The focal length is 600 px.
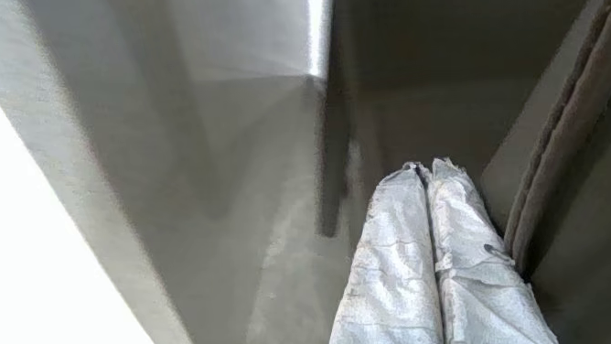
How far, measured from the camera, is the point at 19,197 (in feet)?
3.13

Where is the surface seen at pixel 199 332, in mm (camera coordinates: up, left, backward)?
(-160, 103, -594)

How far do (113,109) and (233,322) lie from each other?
413 mm

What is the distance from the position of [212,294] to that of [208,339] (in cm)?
5.1

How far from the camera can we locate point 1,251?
899mm

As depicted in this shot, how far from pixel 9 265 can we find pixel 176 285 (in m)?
0.48

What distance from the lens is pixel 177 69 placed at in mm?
462

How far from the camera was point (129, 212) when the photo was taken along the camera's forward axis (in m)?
0.40

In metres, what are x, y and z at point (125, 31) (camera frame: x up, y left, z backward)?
(0.083, 0.105, -0.378)

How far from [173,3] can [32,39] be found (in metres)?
0.17

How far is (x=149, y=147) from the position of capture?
426 mm

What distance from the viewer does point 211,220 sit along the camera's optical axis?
59.0cm

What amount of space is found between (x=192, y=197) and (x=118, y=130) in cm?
15.9

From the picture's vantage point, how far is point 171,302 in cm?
51.2

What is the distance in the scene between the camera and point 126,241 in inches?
16.51

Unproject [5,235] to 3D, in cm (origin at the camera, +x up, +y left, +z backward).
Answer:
(-9.5, 43.4, -91.5)

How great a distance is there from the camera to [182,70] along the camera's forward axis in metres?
0.47

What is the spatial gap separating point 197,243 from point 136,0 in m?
0.24
